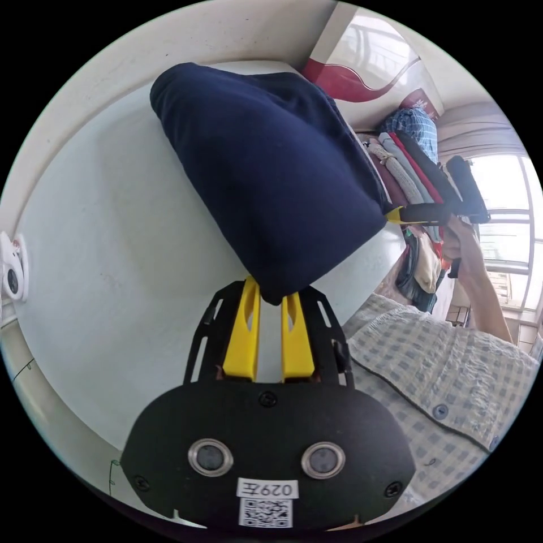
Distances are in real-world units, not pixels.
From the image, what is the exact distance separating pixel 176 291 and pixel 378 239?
34.1 cm

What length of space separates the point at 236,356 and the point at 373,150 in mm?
610

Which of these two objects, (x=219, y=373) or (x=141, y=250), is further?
(x=141, y=250)

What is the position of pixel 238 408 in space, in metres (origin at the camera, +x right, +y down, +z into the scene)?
(-0.012, 0.044, 0.042)

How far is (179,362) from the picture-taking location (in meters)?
0.16

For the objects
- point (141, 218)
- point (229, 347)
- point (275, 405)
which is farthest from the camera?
point (141, 218)

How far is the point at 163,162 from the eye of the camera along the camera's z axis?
145mm

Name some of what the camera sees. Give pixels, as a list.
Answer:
- sweatshirt [271,164]
- white table [107,238]

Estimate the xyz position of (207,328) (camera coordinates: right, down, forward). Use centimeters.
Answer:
(-3.5, 2.8, 7.9)

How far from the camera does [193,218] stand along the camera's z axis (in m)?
0.17

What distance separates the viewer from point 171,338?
0.532ft

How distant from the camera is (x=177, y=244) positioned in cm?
16.3

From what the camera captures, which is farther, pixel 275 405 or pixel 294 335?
pixel 294 335

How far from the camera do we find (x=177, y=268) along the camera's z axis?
0.16 metres

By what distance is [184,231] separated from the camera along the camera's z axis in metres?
0.16

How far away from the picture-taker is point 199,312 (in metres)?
0.17

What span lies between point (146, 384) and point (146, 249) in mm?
183

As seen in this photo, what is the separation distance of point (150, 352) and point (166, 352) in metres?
0.02
